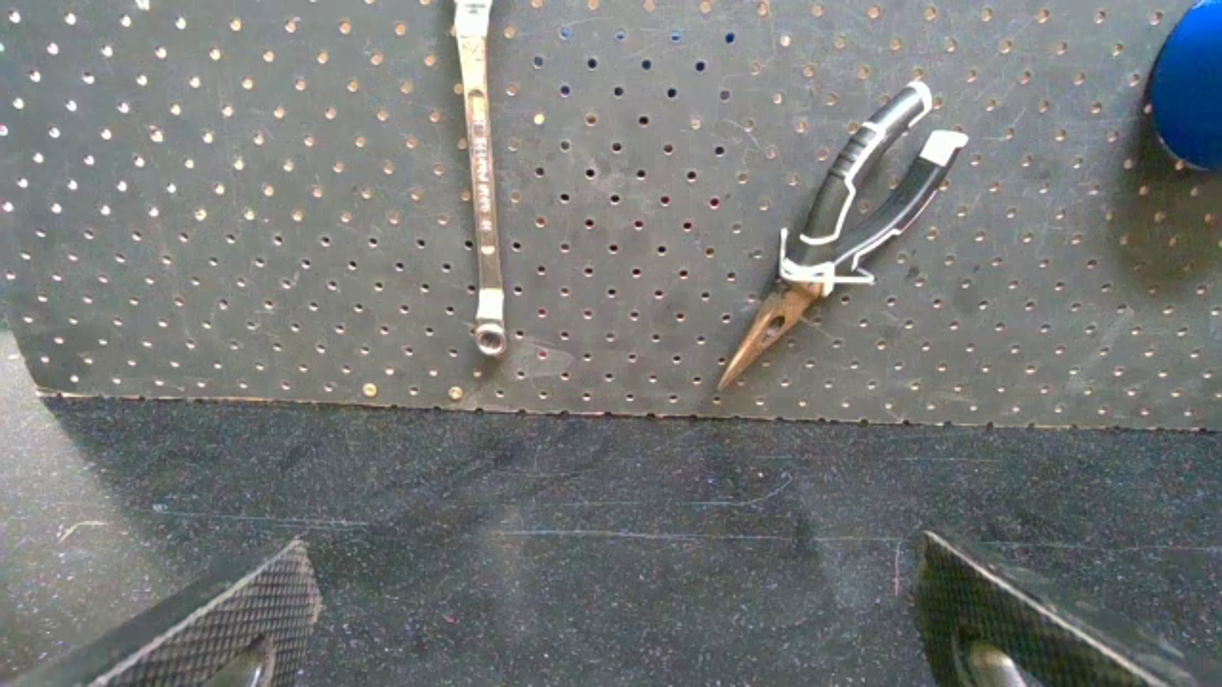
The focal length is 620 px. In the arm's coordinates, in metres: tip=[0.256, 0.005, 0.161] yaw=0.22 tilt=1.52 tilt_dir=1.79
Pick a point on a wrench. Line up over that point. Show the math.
Wrench: at (478, 172)
Going straight down, the gripper lands: below the image
Offset right in the image ≈ -0.069 m
Offset up in the image ≈ 0.249 m
Image right, in the arm's axes = (cos(yaw), sin(yaw)) = (cos(0.22), sin(0.22)) = (0.976, 0.218)
Image up, in the arm's axes = (-sin(yaw), cos(yaw)) = (-0.218, 0.976)
Move = offset right · image right + offset up · image up = -0.069 · (0.976, 0.218) + 0.249 · (-0.218, 0.976) = (-0.122, 0.228) m
Goal = tip + move = (0.256, 0.005) + (-0.122, 0.228) = (0.134, 0.233) m
Distance to move = √((-0.122)² + 0.228²) = 0.259 m
Already lined up (within 0.02 m)? 0.259 ≥ 0.02, so no
